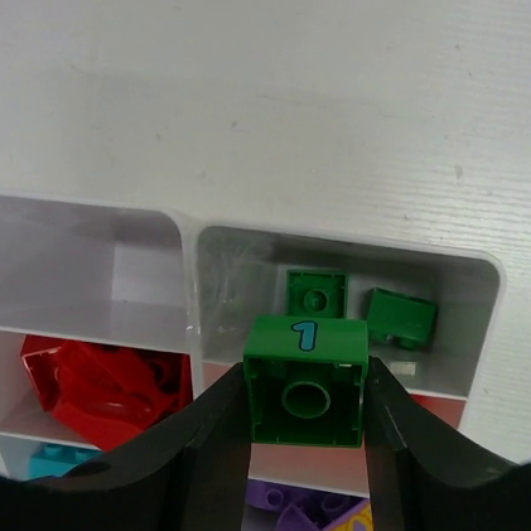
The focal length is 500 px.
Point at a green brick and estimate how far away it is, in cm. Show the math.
Position in the image: (305, 377)
Opposite edges: (301, 444), (308, 317)
Span in pixels = √((308 − 301)² + (444 − 317)²) = 127 px
Real span ≈ 3.7 cm
Distance from the camera = focal length × real span / span in pixels = 500 × 3.7 / 127 = 14.6 cm
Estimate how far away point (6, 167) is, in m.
0.293
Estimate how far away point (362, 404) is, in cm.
13.7
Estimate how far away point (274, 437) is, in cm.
14.5
